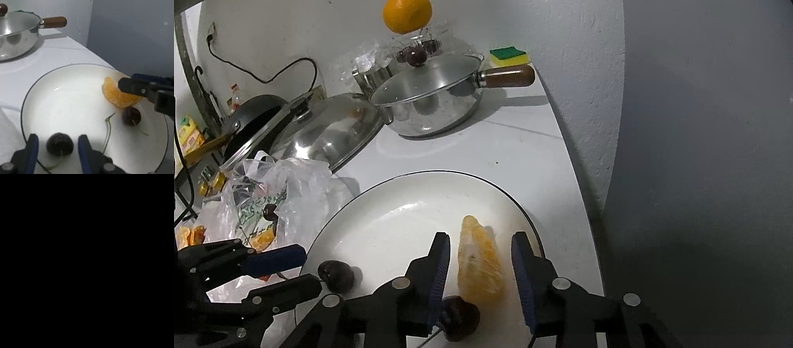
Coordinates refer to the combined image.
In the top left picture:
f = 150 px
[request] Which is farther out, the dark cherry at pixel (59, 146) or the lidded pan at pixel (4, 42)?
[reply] The lidded pan.
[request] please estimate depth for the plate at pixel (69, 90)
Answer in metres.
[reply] 0.217 m.
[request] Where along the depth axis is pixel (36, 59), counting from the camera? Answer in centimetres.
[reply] 28.6 cm.
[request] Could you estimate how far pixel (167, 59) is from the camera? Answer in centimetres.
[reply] 36.0 cm.
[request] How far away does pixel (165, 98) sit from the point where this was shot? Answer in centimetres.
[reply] 11.4 cm.
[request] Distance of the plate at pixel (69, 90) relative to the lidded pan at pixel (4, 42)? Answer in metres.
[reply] 0.147 m.
